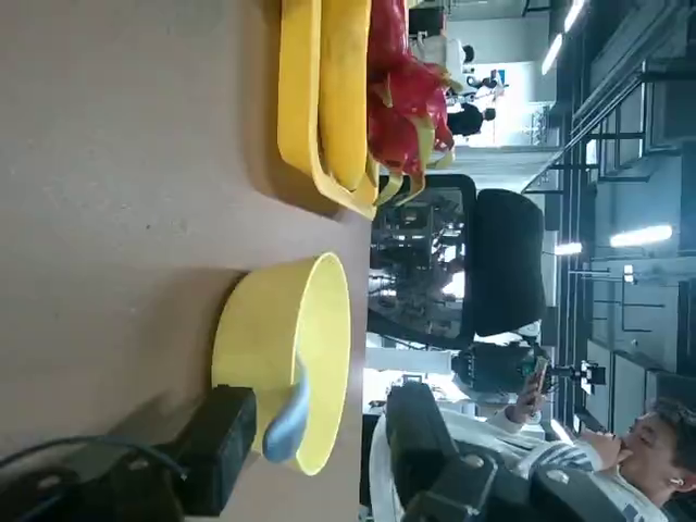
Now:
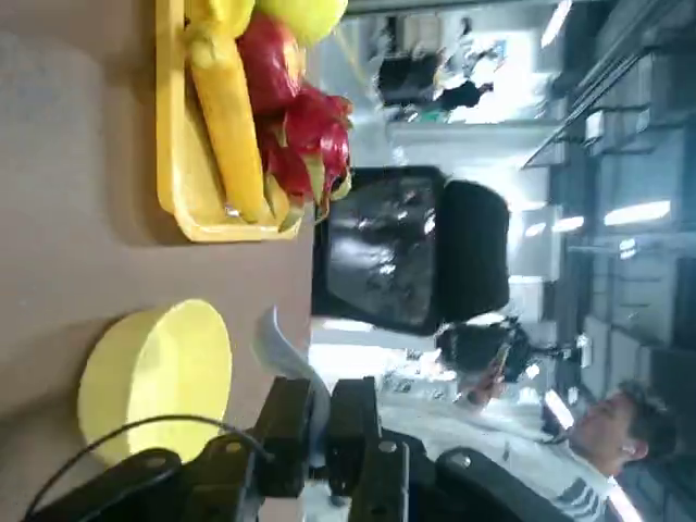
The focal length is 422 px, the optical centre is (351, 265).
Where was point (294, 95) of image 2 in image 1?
[403, 52]
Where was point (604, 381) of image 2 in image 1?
[609, 407]
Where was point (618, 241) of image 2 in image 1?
[619, 266]
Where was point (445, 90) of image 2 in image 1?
[446, 116]
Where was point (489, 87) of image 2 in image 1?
[492, 112]
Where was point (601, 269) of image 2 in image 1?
[602, 294]
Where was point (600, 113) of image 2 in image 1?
[597, 141]
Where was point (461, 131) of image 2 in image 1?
[466, 154]
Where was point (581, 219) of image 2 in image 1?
[579, 244]
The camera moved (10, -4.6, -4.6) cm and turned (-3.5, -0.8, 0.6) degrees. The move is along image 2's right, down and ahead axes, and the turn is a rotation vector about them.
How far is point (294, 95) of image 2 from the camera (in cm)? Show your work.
In image 1: (403, 52)
Lens distortion: small
Corrected for the turn = (403, 52) rotated by (3.5, 0.8, -0.6) degrees = (408, 18)
Parallax in x = 408 - 294 = 114 px
Pixels from centre = 408 - 351 = 57 px
Depth = (focal length × move right - pixels from centre × move ahead) / parallax = (422 × 10 - 57 × (-4.6)) / 114 = (4220 - (-262.2)) / 114 = 4482.2 / 114 = 39.3 cm
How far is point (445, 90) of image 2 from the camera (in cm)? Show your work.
In image 1: (446, 116)
Lens distortion: small
Corrected for the turn = (446, 116) rotated by (3.5, 0.8, -0.6) degrees = (453, 85)
Parallax in x = 453 - 445 = 8 px, too small to triangulate
Depth ≈ 545.7 cm
